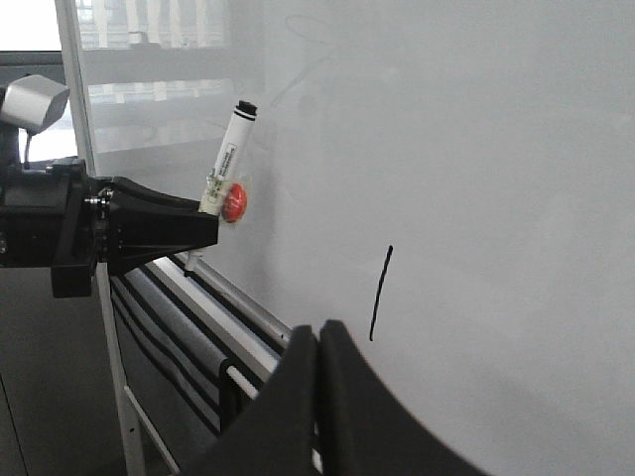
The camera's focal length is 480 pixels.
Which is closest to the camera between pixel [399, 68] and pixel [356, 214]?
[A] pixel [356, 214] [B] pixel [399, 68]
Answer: B
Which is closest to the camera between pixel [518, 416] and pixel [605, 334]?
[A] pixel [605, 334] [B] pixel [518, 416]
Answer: A
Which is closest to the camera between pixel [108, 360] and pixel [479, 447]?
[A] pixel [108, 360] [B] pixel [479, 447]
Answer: B
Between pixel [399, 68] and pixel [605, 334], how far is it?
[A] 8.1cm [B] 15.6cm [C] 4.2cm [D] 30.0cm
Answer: B
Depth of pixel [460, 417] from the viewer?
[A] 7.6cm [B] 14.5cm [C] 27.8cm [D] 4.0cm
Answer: C
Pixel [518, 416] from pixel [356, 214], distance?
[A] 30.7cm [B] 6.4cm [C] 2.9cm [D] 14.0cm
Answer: D
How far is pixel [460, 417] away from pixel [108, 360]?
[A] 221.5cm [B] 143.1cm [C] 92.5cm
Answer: C
